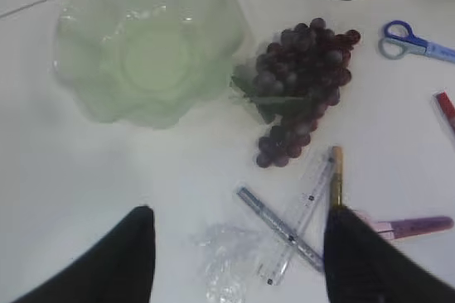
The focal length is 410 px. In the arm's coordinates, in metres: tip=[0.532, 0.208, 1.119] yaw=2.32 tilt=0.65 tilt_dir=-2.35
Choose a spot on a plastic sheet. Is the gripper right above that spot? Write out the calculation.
Plastic sheet: at (231, 263)
Going straight down, the gripper lands at: (244, 242)
Error right in the image ≈ -0.014 m
Error up in the image ≈ -0.022 m
Image right, in the arm's axes = (cos(yaw), sin(yaw)) = (cos(2.32), sin(2.32)) = (-0.681, 0.732)
Image up, in the arm's axes = (-sin(yaw), cos(yaw)) = (-0.732, -0.681)
Move = error right × image right + error up × image up = -0.014 × (-0.681, 0.732) + (-0.022) × (-0.732, -0.681) = (0.026, 0.005) m
New position = tip + move = (0.532, 0.208) + (0.026, 0.005) = (0.558, 0.213) m
Length of the move = √(0.026² + 0.005²) = 0.026 m
Lined up (within 0.02 m)? 0.026 ≥ 0.02, so no
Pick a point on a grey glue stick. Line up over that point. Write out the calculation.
Grey glue stick: at (278, 227)
Going straight down, the gripper lands at: (244, 242)
Error right in the image ≈ 0.039 m
Error up in the image ≈ 0.017 m
Image right, in the arm's axes = (cos(yaw), sin(yaw)) = (cos(2.32), sin(2.32)) = (-0.681, 0.732)
Image up, in the arm's axes = (-sin(yaw), cos(yaw)) = (-0.732, -0.681)
Move = error right × image right + error up × image up = 0.039 × (-0.681, 0.732) + 0.017 × (-0.732, -0.681) = (-0.039, 0.017) m
New position = tip + move = (0.532, 0.208) + (-0.039, 0.017) = (0.493, 0.225) m
Length of the move = √((-0.039)² + 0.017²) = 0.043 m
Lined up already (within 0.02 m)? 0.043 ≥ 0.02, so no
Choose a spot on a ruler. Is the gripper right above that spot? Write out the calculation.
Ruler: at (298, 219)
Going straight down, the gripper lands at: (244, 242)
Error right in the image ≈ 0.062 m
Error up in the image ≈ 0.026 m
Image right, in the arm's axes = (cos(yaw), sin(yaw)) = (cos(2.32), sin(2.32)) = (-0.681, 0.732)
Image up, in the arm's axes = (-sin(yaw), cos(yaw)) = (-0.732, -0.681)
Move = error right × image right + error up × image up = 0.062 × (-0.681, 0.732) + 0.026 × (-0.732, -0.681) = (-0.061, 0.028) m
New position = tip + move = (0.532, 0.208) + (-0.061, 0.028) = (0.471, 0.236) m
Length of the move = √((-0.061)² + 0.028²) = 0.067 m
Lined up (within 0.02 m)? 0.067 ≥ 0.02, so no
